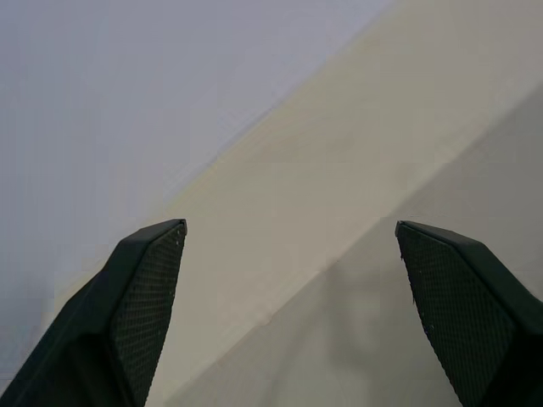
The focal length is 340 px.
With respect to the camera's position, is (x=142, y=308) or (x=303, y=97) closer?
(x=142, y=308)

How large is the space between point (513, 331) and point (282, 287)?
29.3 centimetres

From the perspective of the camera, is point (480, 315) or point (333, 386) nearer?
point (480, 315)

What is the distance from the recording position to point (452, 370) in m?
0.075

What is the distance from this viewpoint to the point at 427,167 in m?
0.351

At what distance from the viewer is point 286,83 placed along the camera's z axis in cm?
57.9

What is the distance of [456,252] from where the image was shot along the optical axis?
7.4cm

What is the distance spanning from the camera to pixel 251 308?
1.133 ft

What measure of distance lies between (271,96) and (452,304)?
0.557 meters

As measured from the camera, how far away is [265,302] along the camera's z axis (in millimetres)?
340

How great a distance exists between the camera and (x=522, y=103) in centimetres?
34.1

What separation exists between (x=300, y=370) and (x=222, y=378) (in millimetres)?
81

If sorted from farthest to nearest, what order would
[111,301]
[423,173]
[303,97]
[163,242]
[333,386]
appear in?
[303,97]
[423,173]
[333,386]
[163,242]
[111,301]

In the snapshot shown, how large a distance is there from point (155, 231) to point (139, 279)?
18 mm

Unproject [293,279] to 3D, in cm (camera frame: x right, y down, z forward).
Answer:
(2.4, 7.6, 34.2)

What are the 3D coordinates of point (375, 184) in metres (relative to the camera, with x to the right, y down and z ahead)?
(0.118, -0.023, 0.376)

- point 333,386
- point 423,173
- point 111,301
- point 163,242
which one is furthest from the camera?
point 423,173

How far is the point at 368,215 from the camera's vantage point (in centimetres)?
34.8

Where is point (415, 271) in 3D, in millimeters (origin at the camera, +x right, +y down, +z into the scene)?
(41, 19, 94)

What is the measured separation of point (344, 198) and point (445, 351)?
0.316 m

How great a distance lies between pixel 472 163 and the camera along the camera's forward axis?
1.051ft

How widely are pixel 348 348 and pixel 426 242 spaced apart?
0.193 m

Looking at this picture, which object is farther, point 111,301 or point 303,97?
point 303,97
